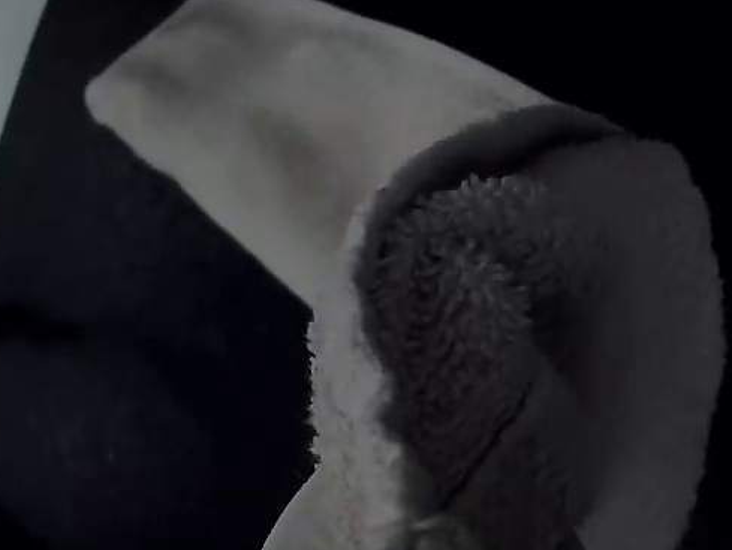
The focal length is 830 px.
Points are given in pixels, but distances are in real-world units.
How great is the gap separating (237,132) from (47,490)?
273mm

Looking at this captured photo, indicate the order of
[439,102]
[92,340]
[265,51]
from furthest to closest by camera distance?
[92,340] > [265,51] > [439,102]

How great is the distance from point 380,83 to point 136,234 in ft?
0.580

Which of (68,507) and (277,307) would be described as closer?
(277,307)

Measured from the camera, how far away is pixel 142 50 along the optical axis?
34.6 cm

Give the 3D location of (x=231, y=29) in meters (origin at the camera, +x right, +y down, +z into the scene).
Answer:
(-0.058, -0.105, 0.333)

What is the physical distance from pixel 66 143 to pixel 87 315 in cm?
12.0

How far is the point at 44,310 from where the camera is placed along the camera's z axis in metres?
0.467

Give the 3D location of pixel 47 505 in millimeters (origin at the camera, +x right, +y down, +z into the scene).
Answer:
(-195, 136, 446)

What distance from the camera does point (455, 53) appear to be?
0.883 ft

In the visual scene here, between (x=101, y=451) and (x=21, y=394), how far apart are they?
0.370ft

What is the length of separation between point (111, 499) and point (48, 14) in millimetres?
359

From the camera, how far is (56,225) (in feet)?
1.542

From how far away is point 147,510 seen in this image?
0.370 metres

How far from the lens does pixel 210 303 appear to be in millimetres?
352

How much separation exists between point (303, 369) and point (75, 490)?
0.649ft

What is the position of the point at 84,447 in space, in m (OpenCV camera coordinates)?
(-0.155, 0.091, 0.417)

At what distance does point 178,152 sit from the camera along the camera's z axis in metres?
0.314

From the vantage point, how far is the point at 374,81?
0.927 feet

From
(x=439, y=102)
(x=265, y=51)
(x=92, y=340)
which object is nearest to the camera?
(x=439, y=102)

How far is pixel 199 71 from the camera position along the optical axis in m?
0.325

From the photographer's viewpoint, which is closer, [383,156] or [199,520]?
[383,156]

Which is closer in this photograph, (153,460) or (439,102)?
(439,102)
